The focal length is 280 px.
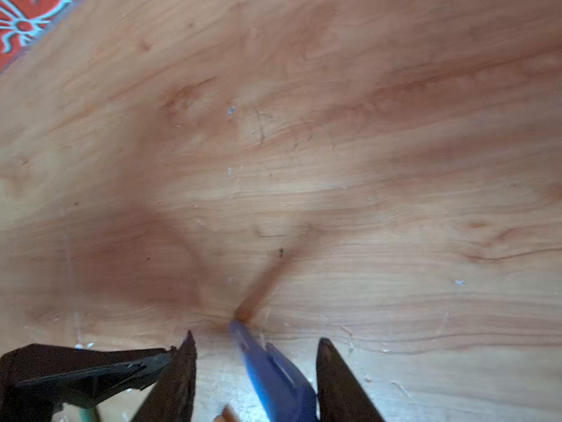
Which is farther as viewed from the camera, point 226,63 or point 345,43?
point 226,63

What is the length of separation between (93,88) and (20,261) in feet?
0.834

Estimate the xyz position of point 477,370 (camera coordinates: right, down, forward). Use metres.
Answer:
(0.096, 0.073, 0.155)

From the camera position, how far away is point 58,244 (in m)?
0.318

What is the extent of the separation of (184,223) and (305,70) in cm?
14.6

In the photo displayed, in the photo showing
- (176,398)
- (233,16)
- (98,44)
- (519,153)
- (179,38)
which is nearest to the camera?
(176,398)

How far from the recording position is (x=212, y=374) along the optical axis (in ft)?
0.736

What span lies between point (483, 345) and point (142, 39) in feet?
1.079

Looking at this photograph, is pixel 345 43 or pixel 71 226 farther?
pixel 71 226

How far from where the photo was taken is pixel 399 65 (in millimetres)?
162

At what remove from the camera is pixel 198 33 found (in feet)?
0.727

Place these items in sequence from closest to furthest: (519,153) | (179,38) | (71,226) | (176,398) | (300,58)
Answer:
(176,398) < (519,153) < (300,58) < (179,38) < (71,226)

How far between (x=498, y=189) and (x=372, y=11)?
11.4 centimetres

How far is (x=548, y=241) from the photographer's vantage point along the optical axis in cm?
14.1

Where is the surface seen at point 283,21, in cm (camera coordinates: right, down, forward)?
(0.1, -12.3, 19.0)

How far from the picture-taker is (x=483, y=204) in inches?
5.91

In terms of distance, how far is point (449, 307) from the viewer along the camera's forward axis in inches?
6.22

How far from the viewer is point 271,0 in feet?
0.635

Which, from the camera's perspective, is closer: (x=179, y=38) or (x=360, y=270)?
(x=360, y=270)

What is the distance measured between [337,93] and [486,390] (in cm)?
16.5

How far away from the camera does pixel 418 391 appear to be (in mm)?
166

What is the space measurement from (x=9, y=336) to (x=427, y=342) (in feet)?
1.685

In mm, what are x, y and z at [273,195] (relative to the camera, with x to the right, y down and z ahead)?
(-6, -11, 198)
